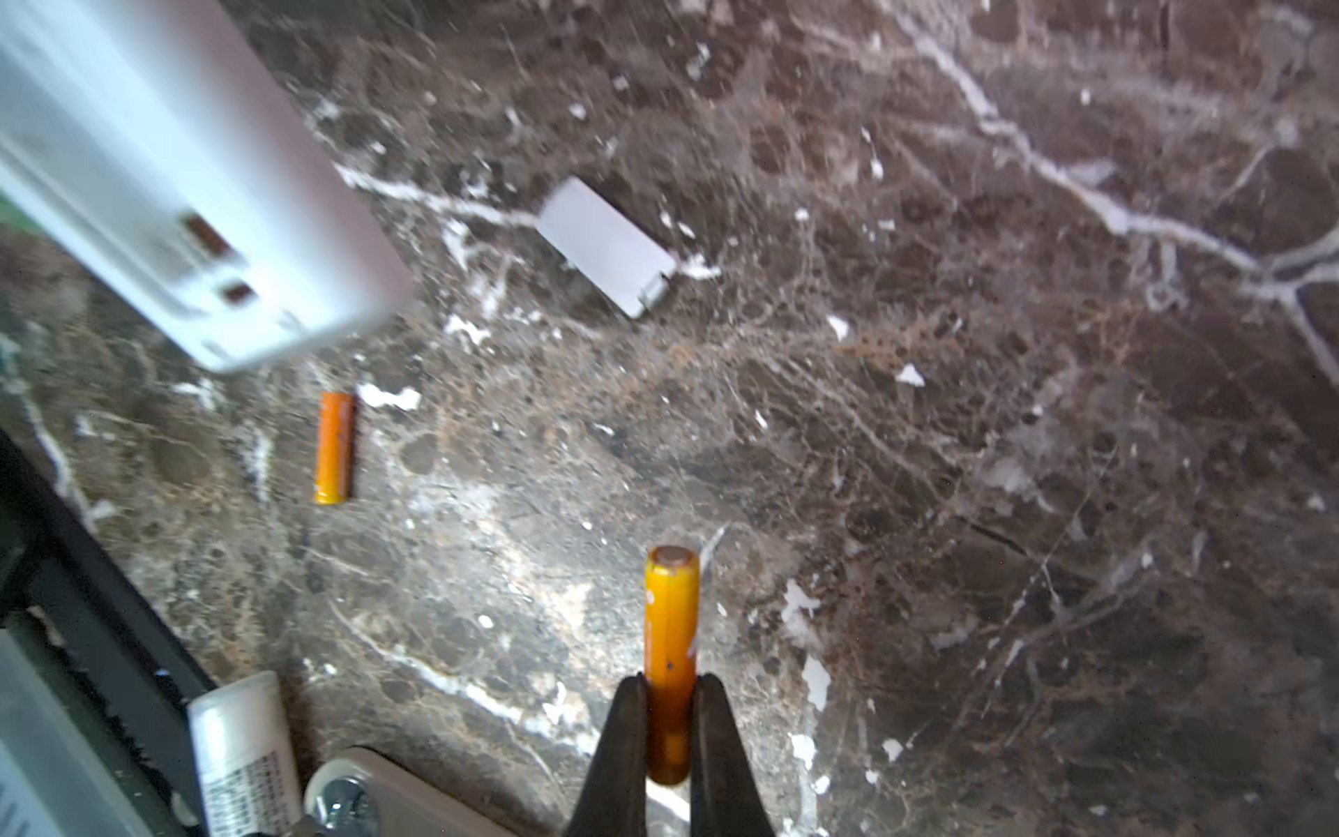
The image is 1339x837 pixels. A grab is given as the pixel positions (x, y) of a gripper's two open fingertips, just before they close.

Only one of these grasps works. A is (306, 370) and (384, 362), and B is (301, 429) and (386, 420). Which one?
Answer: B

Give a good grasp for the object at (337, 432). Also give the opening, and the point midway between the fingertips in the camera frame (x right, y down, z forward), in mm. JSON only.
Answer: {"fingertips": [[310, 450], [373, 447]], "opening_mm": 31, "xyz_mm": [-135, 6, 197]}

